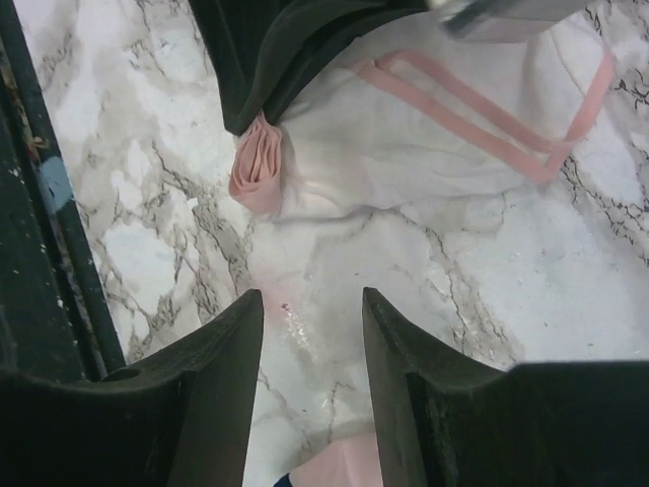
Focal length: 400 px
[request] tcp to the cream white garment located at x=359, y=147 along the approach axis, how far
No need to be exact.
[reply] ~0.10 m
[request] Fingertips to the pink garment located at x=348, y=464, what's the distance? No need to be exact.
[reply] ~0.12 m
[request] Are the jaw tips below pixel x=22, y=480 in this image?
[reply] no
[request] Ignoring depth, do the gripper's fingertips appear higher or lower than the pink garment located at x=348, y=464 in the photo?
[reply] higher
